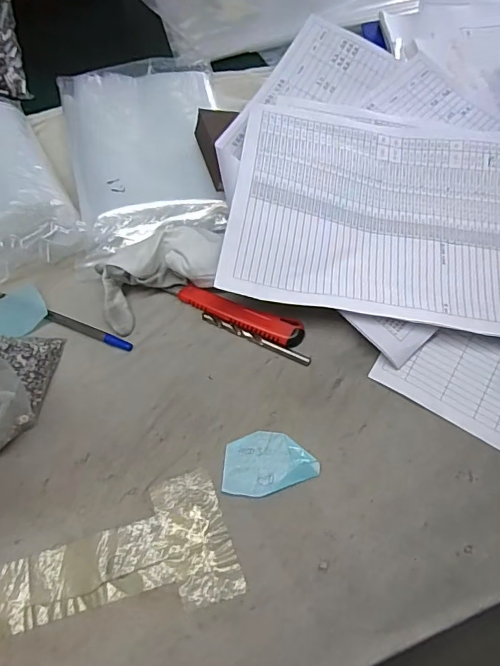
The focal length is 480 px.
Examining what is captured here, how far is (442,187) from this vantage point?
0.440 meters

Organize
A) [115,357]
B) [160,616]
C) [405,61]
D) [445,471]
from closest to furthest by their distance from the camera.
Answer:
[160,616]
[445,471]
[115,357]
[405,61]

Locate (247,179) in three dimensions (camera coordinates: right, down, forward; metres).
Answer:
(-0.002, -0.129, 0.405)

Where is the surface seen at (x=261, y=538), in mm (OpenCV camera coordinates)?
(8, 146, 339)

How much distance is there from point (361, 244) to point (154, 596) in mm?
316

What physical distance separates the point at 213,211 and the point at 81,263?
12.9 centimetres

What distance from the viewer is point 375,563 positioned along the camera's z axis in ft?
1.083

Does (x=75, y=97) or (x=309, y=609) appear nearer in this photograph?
(x=309, y=609)

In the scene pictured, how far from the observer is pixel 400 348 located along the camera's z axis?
38.8 centimetres

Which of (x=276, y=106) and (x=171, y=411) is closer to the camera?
(x=171, y=411)

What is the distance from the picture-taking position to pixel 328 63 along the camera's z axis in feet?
1.644

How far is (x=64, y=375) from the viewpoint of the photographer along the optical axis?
39.8cm

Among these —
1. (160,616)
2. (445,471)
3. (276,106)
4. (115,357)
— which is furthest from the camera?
(276,106)

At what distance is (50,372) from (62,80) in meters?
0.327

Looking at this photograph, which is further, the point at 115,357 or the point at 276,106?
the point at 276,106

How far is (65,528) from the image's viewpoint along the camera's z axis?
1.129 feet

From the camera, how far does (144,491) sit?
1.166ft

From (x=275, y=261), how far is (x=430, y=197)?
16.4 cm

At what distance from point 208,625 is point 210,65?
1.806 ft

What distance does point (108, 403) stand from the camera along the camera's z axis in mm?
387

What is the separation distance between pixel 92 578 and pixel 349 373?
242mm

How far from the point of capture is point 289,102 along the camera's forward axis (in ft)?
1.540

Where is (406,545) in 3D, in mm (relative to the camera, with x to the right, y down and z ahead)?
(111, 151, 335)
